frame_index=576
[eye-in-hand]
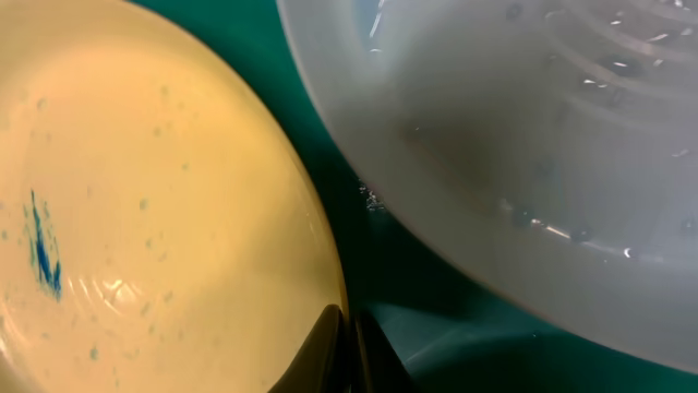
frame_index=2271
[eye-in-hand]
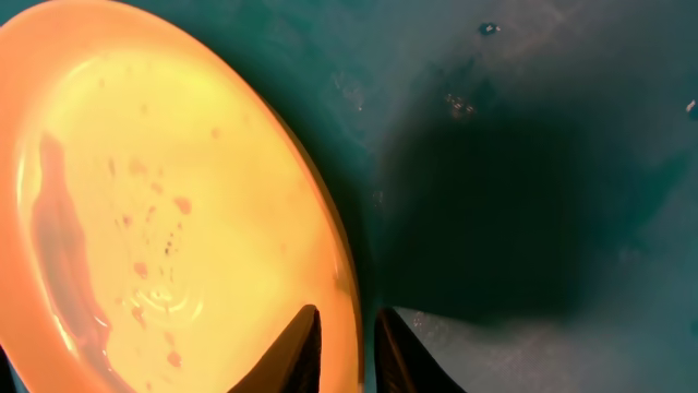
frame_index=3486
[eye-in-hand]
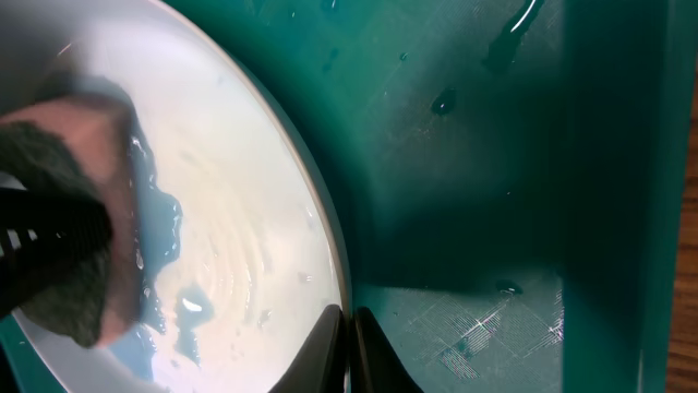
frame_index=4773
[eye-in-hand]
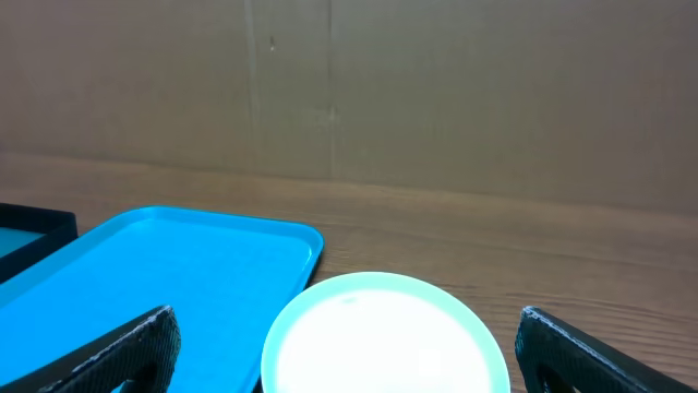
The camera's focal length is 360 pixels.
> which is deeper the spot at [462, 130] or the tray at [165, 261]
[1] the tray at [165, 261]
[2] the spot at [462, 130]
[2] the spot at [462, 130]
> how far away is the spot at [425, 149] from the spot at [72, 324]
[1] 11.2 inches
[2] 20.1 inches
[2] 20.1 inches
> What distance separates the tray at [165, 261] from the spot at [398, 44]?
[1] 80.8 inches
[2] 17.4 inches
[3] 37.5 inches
[2] 17.4 inches
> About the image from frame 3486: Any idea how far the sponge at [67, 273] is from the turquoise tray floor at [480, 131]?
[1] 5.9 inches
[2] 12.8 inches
[1] 5.9 inches
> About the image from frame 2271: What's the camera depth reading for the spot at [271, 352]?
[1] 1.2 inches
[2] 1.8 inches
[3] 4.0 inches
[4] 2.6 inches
[4] 2.6 inches
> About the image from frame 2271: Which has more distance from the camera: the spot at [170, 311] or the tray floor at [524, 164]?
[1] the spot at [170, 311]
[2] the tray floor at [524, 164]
[1] the spot at [170, 311]
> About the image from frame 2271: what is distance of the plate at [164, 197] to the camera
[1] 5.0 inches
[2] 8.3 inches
[1] 5.0 inches
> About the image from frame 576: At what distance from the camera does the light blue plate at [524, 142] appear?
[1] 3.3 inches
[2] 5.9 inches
[1] 3.3 inches
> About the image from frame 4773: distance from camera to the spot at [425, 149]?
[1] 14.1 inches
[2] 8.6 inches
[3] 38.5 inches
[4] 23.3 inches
[4] 23.3 inches
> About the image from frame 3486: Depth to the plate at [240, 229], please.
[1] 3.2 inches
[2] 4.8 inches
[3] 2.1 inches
[2] 4.8 inches
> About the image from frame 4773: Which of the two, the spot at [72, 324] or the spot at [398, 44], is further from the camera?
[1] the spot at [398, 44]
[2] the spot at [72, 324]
[1] the spot at [398, 44]
